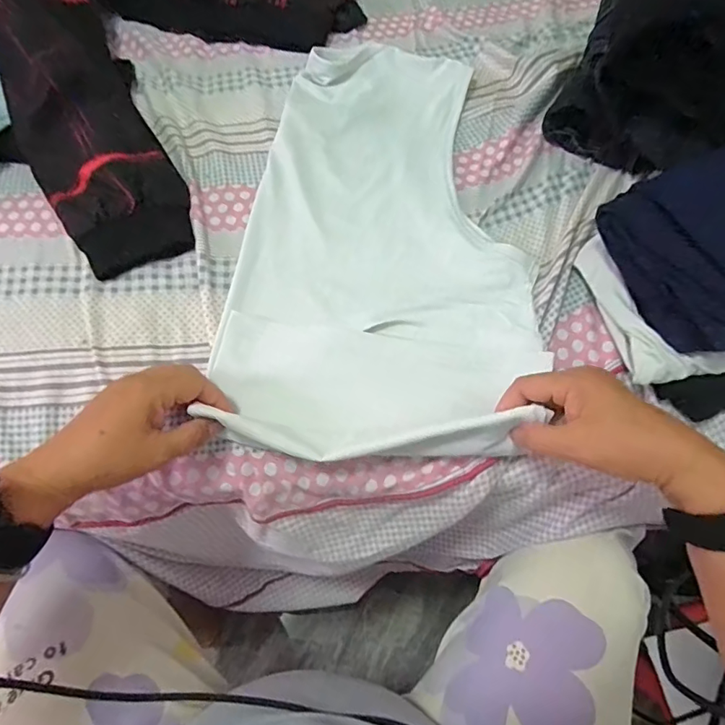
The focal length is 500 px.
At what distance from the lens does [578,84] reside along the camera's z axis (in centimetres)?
46.8

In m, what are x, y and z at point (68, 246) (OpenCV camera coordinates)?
(-0.273, -0.108, 0.463)

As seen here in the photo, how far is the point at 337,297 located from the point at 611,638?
1.165 ft

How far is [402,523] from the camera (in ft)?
1.397

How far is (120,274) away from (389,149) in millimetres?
298

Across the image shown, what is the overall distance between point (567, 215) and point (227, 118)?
0.376 meters

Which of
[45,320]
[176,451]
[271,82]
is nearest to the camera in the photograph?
[176,451]

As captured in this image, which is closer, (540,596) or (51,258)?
(540,596)

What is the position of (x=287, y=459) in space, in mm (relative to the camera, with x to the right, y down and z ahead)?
(-59, 76, 391)

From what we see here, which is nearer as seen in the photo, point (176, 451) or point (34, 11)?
point (176, 451)

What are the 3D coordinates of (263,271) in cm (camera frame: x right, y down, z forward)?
(-9.1, -8.4, 45.6)

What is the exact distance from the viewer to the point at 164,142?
0.518 meters

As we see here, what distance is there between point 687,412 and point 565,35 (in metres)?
0.489

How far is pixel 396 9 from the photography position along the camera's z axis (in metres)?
0.638

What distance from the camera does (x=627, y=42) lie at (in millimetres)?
427

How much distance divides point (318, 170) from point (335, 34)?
0.771ft

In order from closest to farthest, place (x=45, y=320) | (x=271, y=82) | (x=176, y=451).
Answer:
1. (x=176, y=451)
2. (x=45, y=320)
3. (x=271, y=82)

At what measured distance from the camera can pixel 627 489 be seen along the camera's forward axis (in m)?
0.394

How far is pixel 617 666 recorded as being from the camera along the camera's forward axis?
385 mm

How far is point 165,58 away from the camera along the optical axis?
1.922 ft

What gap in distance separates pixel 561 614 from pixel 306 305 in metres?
0.332

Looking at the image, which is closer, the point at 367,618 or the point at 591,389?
the point at 591,389

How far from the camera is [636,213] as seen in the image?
40.0 cm
